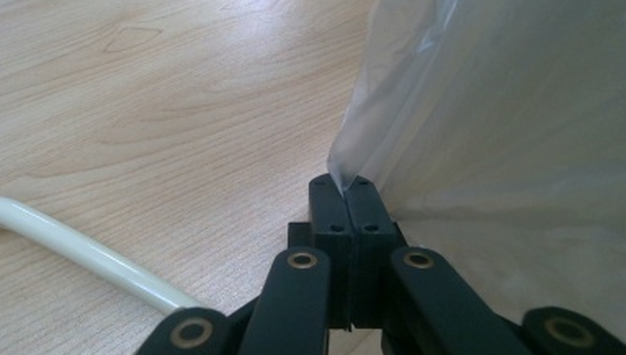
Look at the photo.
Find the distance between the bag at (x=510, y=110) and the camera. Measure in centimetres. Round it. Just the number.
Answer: 14
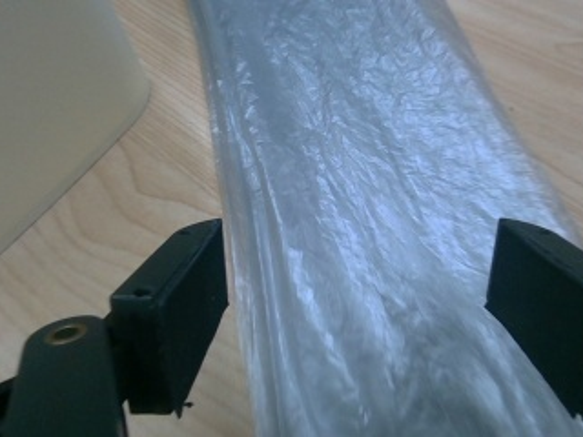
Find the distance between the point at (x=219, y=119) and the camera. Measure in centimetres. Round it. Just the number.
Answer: 16
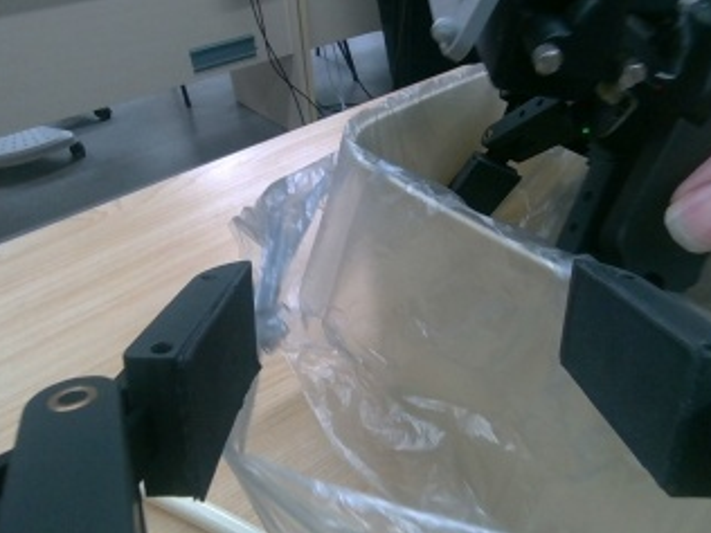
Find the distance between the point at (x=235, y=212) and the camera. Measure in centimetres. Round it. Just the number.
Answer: 40
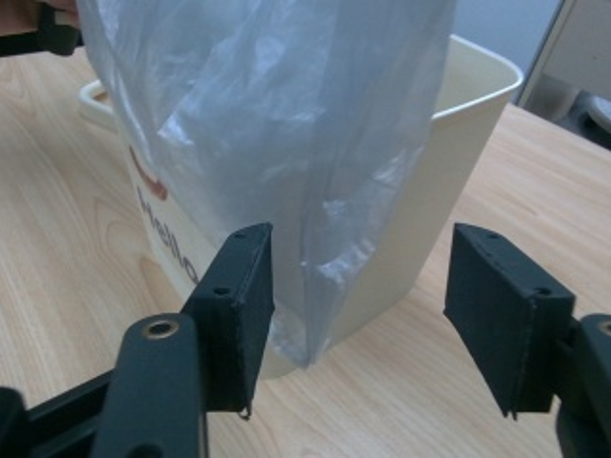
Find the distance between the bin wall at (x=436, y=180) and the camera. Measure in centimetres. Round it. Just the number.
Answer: 19
